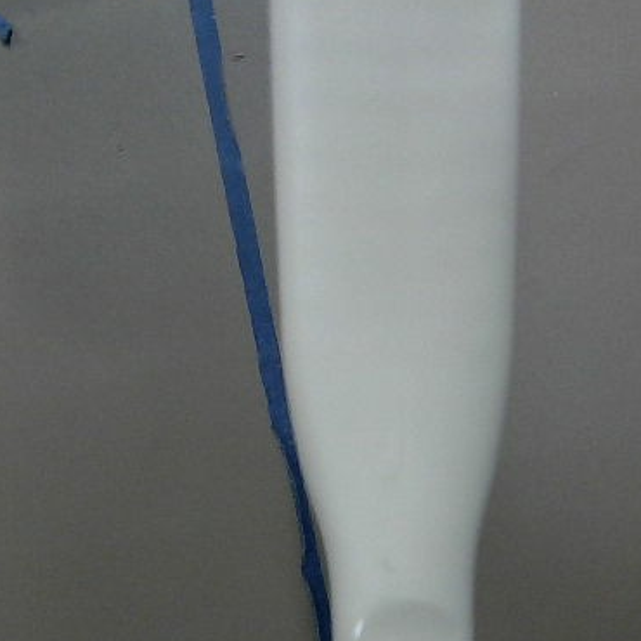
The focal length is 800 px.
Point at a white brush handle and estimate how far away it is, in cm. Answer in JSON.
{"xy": [395, 19], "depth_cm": 11.8}
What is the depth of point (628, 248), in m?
0.336
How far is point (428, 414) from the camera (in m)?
0.124
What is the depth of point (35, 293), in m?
0.346
